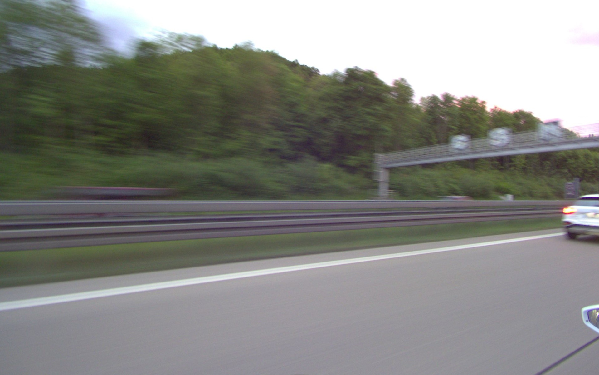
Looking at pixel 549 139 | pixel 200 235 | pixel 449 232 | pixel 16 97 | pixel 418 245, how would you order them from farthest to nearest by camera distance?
pixel 16 97 > pixel 549 139 > pixel 449 232 > pixel 418 245 > pixel 200 235

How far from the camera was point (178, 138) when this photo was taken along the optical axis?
41534 millimetres

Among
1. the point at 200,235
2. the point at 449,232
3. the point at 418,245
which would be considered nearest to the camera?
the point at 200,235

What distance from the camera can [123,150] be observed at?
34.8 meters

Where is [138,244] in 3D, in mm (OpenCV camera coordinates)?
(-3402, 1097, 6388)

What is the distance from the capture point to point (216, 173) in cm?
3293

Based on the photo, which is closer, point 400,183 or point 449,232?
point 449,232

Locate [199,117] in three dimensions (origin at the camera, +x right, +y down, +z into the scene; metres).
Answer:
(-14.56, -9.88, 43.52)

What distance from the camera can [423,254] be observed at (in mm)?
7108

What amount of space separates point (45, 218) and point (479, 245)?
10.9 meters

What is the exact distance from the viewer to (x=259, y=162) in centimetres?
3297

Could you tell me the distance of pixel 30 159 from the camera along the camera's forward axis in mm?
29406

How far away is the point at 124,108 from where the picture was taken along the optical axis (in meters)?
35.1

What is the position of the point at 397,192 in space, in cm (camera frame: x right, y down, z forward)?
(1435, 34, 4604)

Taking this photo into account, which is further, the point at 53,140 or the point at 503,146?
the point at 53,140

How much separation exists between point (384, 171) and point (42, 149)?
39.8m

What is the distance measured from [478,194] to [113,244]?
6247cm

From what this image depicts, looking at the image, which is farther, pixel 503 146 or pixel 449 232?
pixel 503 146

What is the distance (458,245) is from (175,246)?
23.6 ft

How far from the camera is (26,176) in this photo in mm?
24311

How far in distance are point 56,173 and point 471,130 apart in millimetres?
84969

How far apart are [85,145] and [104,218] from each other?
29211 mm

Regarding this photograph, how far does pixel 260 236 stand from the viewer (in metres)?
7.84
